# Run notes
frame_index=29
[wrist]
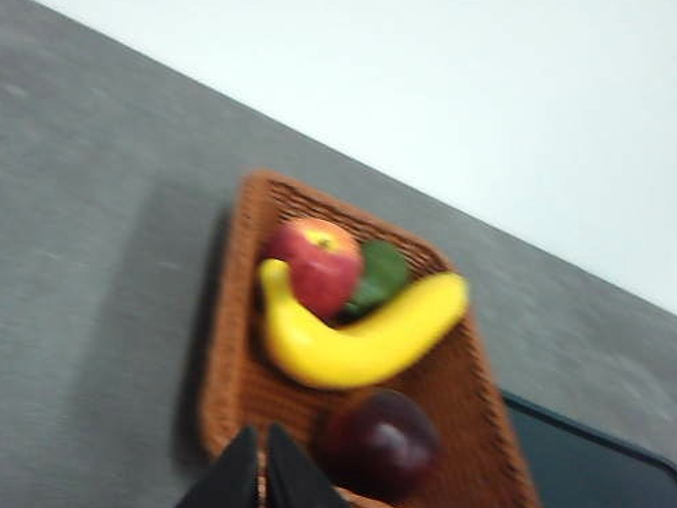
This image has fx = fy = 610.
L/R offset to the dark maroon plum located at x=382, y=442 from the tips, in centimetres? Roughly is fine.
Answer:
6 cm to the right
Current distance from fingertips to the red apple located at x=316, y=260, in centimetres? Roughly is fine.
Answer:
28 cm
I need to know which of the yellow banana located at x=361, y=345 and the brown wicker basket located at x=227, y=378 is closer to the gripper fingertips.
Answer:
the brown wicker basket
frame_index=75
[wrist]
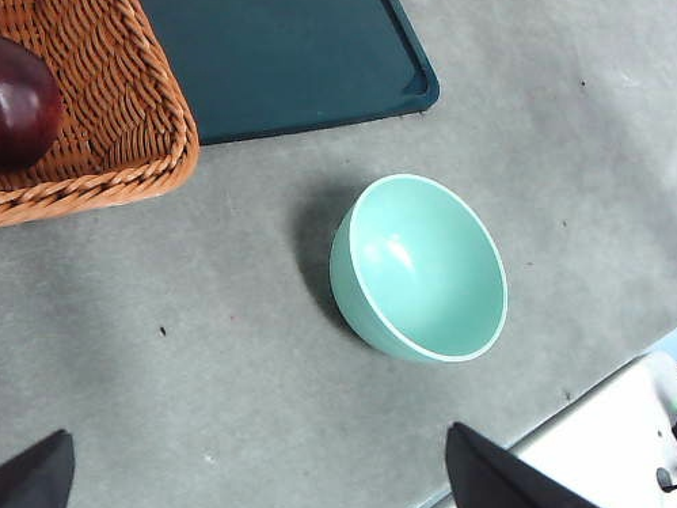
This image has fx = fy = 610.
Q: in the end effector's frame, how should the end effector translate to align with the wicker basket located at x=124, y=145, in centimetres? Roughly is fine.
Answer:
7 cm to the left, then 3 cm up
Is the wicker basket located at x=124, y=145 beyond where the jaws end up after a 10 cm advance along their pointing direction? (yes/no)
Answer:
yes
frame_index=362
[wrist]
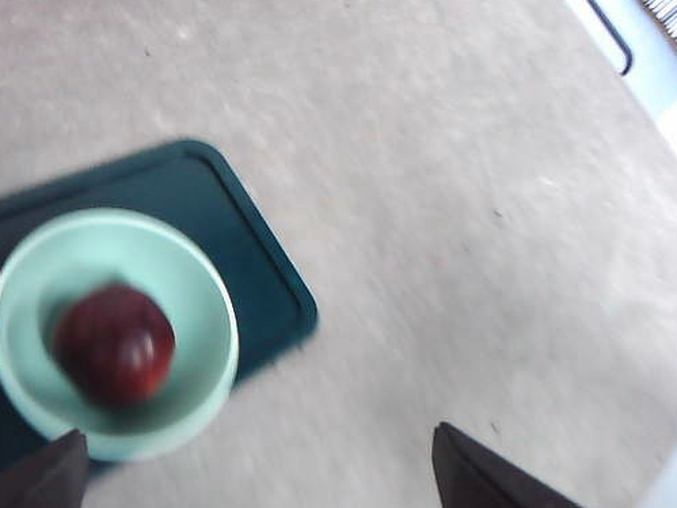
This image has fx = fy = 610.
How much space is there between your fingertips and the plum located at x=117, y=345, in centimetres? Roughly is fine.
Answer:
19 cm
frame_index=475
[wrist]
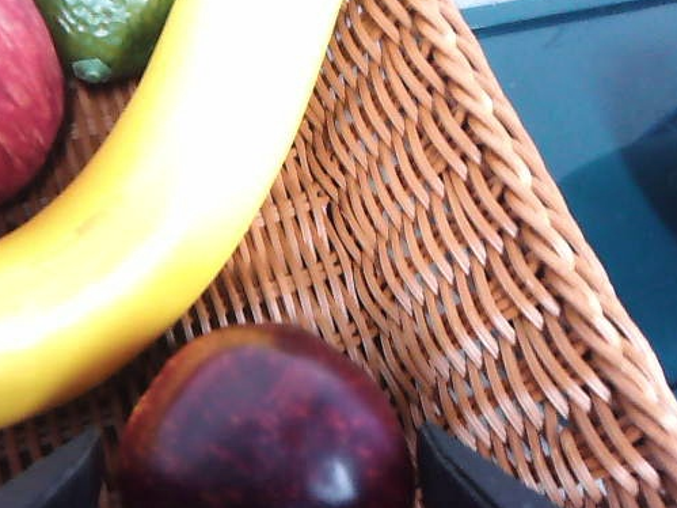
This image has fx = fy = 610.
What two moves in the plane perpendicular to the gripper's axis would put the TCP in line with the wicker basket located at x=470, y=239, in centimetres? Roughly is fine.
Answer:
5 cm to the right, then 3 cm up
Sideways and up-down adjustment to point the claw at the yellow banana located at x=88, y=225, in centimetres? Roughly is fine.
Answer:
4 cm to the left, then 4 cm up
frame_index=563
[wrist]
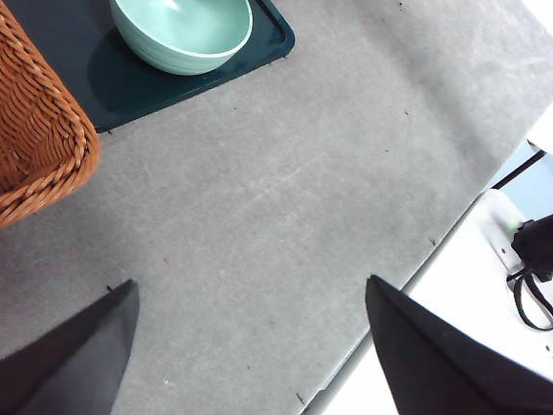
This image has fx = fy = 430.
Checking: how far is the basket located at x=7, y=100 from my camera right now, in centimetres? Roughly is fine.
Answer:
29 cm
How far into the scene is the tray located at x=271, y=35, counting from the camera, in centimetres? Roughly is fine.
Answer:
47 cm
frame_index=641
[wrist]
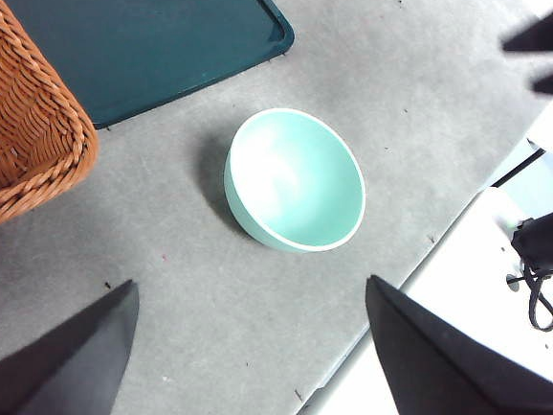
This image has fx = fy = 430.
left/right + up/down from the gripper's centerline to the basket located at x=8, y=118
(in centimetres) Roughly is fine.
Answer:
16 cm to the left, then 1 cm up
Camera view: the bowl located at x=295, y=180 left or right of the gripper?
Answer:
right
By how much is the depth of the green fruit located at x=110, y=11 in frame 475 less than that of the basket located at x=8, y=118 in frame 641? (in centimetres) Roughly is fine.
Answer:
13 cm
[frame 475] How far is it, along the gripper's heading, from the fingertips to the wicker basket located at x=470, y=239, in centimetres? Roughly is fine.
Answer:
4 cm
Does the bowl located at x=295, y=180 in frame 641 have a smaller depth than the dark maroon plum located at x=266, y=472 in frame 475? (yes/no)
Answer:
no
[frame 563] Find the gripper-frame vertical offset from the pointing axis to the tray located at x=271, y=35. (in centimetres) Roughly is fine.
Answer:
6 cm up
